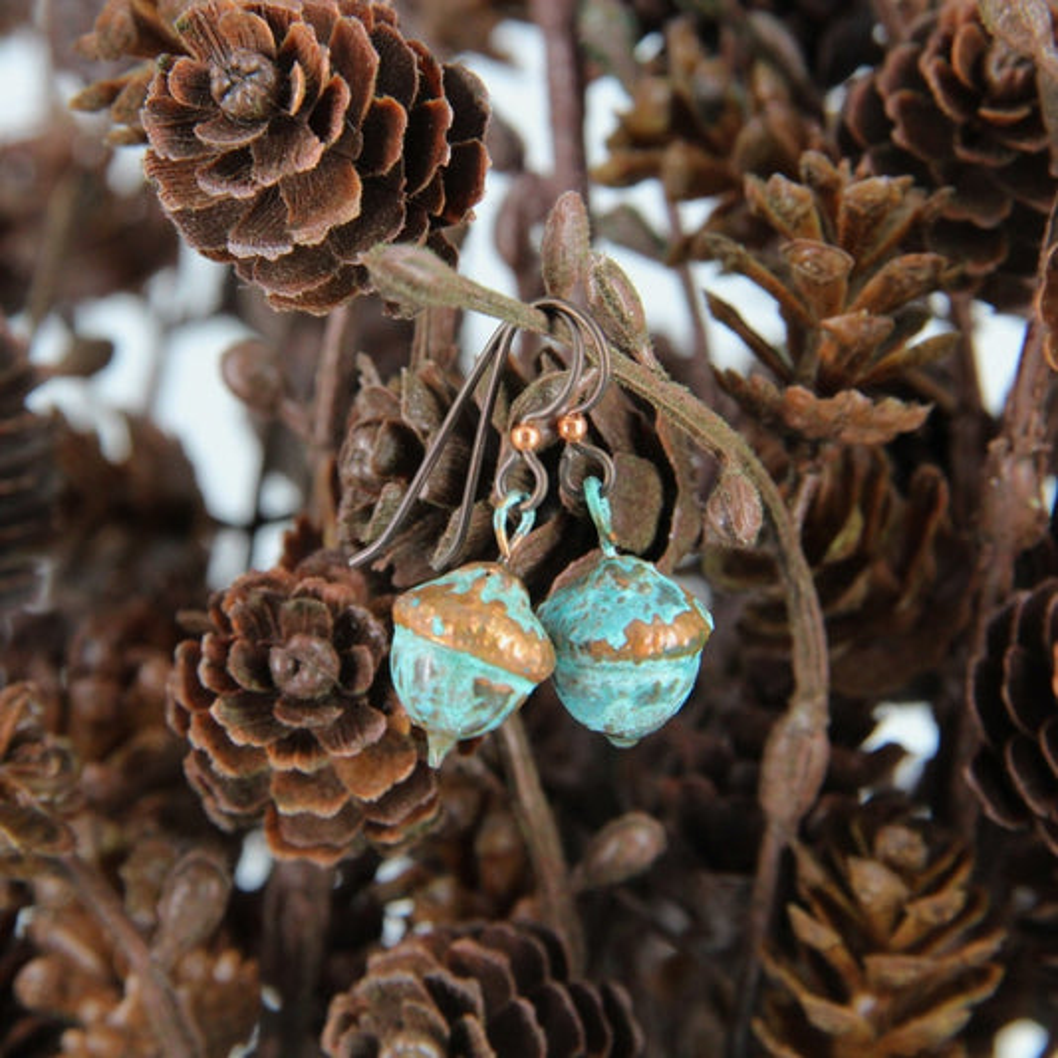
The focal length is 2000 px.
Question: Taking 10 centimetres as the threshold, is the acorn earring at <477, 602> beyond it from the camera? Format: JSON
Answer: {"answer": true}

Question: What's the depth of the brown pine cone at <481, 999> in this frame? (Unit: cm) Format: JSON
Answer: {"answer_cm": 17.3}

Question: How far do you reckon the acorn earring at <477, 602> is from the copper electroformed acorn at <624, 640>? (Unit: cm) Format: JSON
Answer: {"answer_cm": 1.1}

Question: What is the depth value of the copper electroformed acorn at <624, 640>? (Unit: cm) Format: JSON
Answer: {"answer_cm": 14.8}

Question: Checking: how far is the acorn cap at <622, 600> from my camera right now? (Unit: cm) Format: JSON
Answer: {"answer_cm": 14.9}

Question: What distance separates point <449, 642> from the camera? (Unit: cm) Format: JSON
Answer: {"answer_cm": 14.6}

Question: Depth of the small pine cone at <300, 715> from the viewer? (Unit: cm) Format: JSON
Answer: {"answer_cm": 16.5}

